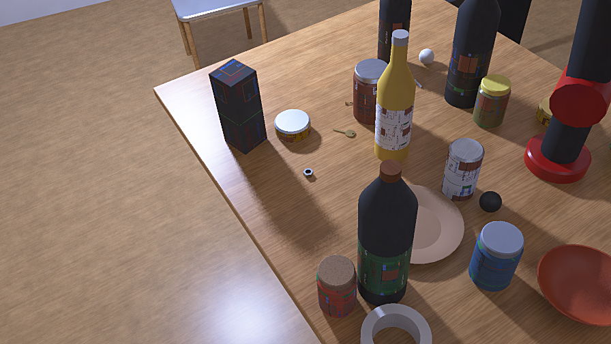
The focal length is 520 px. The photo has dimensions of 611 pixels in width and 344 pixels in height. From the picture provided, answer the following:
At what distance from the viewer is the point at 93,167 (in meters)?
2.52

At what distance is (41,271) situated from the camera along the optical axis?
2.13m

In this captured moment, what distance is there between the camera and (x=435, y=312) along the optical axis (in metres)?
0.90

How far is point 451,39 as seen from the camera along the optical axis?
144.5 cm

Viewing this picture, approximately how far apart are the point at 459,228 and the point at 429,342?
0.26m

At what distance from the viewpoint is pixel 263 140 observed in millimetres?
1215

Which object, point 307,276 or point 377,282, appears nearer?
point 377,282

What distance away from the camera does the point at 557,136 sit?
1027 mm

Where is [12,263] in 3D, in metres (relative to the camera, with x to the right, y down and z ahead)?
(-1.212, 0.379, 2.164)

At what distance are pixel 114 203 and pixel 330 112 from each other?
1.45 metres

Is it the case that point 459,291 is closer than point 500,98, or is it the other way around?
point 459,291

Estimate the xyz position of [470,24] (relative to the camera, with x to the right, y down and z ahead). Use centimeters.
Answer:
(34.5, -30.6, 109.0)

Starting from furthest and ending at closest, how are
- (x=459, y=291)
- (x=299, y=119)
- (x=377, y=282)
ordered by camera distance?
(x=299, y=119) → (x=459, y=291) → (x=377, y=282)

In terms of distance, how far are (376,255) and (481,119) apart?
0.54m

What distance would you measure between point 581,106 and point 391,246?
460 mm

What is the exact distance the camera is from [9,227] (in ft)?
7.54

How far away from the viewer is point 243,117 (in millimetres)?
1120

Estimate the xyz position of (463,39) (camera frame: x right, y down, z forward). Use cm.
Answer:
(33.9, -28.4, 112.4)

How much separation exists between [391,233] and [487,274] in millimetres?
241

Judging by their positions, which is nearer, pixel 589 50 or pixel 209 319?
pixel 589 50

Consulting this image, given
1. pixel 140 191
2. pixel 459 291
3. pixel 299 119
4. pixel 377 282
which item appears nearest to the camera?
pixel 377 282

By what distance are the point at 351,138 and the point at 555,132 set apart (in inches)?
16.68

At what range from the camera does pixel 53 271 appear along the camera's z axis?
2.12m
